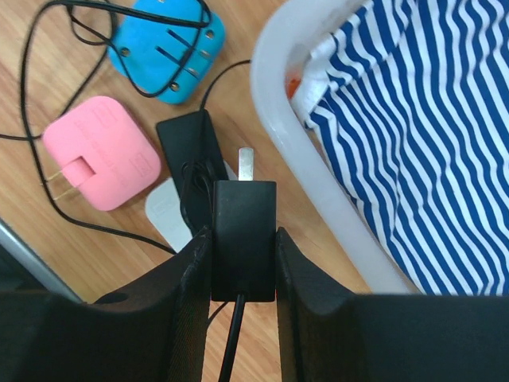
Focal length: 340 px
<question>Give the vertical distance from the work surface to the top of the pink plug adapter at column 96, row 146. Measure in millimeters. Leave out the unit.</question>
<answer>17</answer>
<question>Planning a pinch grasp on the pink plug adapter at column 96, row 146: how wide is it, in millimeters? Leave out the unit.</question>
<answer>57</answer>
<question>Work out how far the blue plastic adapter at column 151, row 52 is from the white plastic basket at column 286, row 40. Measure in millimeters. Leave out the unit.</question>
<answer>109</answer>
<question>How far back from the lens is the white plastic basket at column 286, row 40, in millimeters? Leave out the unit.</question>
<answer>139</answer>
